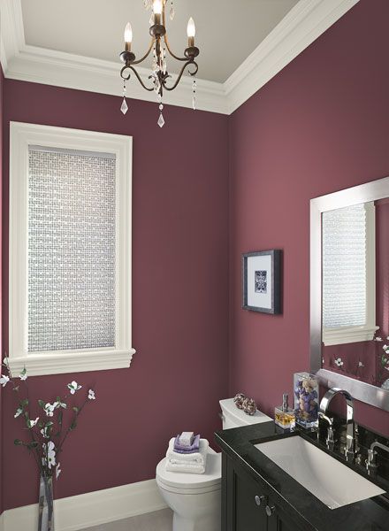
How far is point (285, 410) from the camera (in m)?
1.959
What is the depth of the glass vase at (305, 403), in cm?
189.0
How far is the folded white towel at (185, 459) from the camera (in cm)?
227.1
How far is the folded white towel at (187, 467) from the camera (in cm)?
224.8
